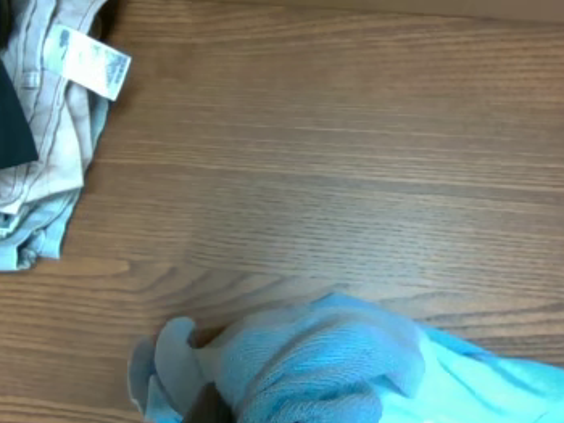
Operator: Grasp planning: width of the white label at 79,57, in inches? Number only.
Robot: 1.4
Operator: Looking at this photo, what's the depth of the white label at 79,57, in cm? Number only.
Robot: 40.6
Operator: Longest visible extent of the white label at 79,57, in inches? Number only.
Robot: 2.6
